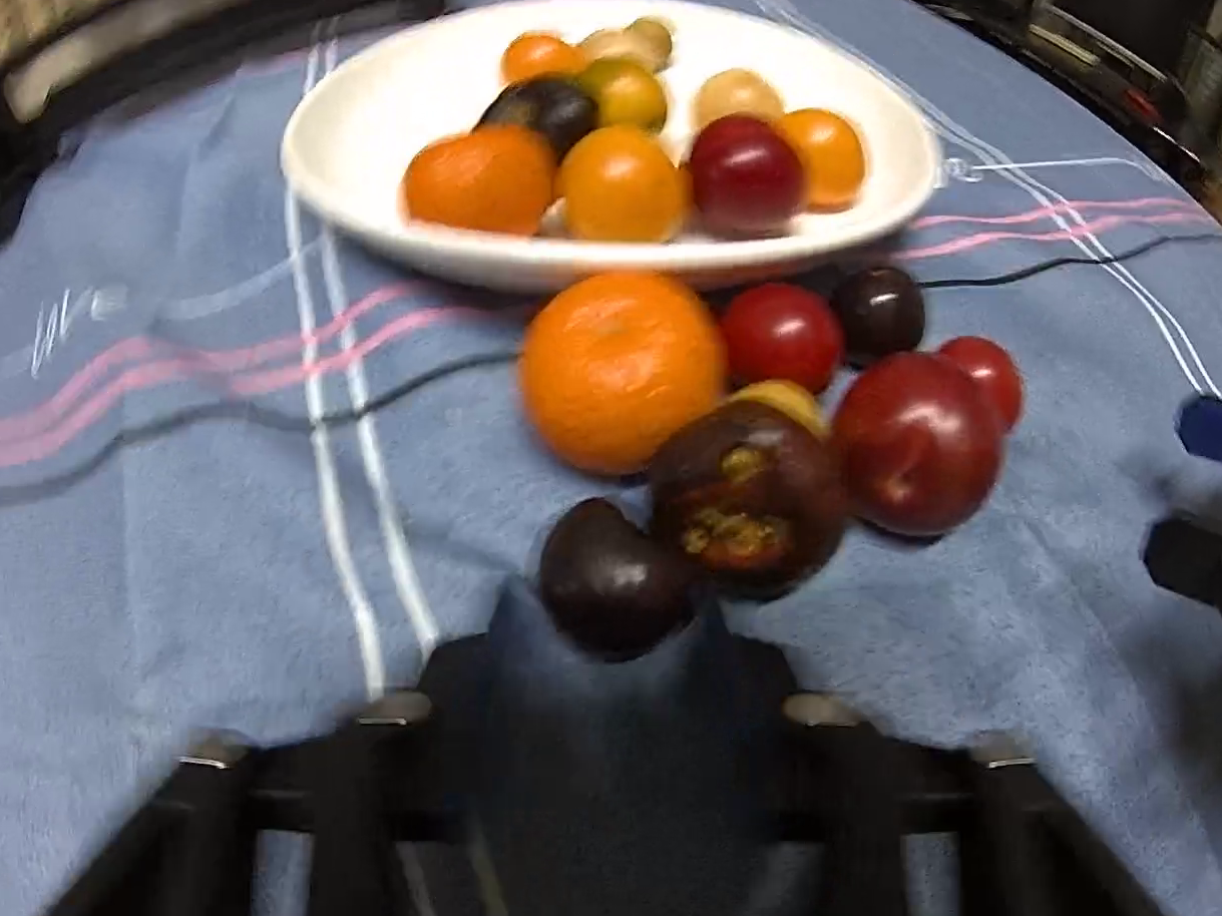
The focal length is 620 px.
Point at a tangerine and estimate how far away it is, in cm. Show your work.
Position in the image: (621, 371)
Edges: (538, 436), (697, 297)
Apparent size = sqrt((697 - 538)^2 + (436 - 297)^2) = 211 px
Physical size ≈ 4.6 cm
Distance = focal length * physical size / apparent size = 620 * 4.6 / 211 = 13.5 cm
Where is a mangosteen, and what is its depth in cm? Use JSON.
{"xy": [746, 506], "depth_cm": 10.8}
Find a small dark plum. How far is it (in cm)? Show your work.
Position in the image: (611, 576)
Edges: (546, 539), (672, 634)
Apparent size = sqrt((672 - 546)^2 + (634 - 539)^2) = 158 px
Physical size ≈ 3.0 cm
Distance = focal length * physical size / apparent size = 620 * 3.0 / 158 = 11.8 cm
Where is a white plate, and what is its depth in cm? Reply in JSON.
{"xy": [365, 130], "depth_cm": 22.1}
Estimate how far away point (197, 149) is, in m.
0.243
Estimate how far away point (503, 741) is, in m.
0.109
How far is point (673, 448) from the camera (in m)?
0.118
